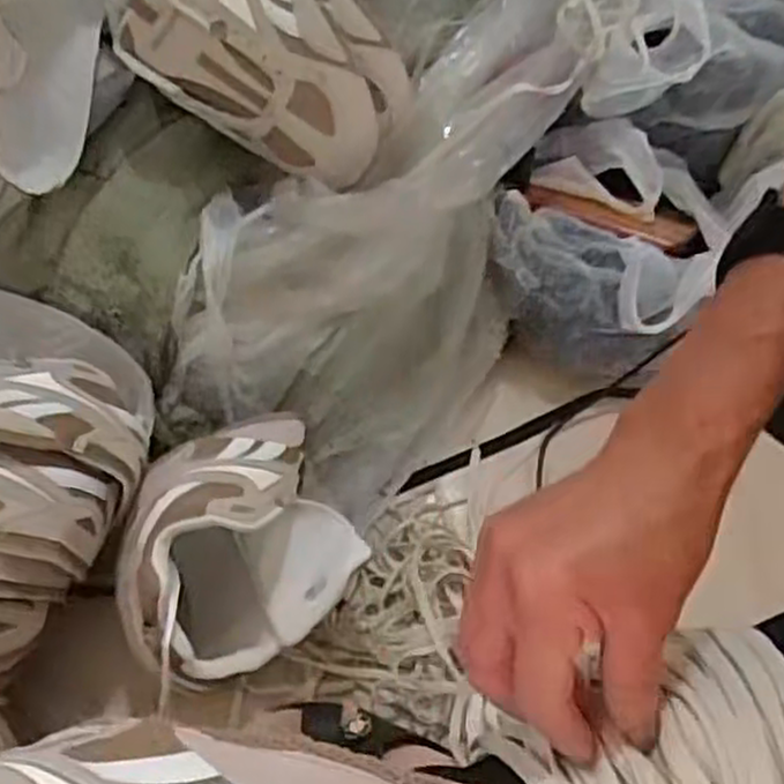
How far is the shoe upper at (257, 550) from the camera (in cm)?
67.5
